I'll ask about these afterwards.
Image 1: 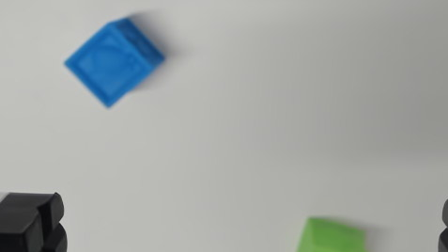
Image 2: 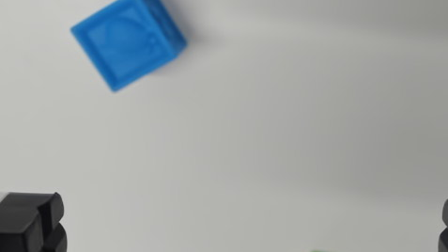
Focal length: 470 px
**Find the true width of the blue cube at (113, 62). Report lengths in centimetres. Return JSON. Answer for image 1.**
{"value_cm": 7.1}

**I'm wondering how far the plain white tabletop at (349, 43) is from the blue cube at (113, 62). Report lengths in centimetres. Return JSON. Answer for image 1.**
{"value_cm": 21.4}

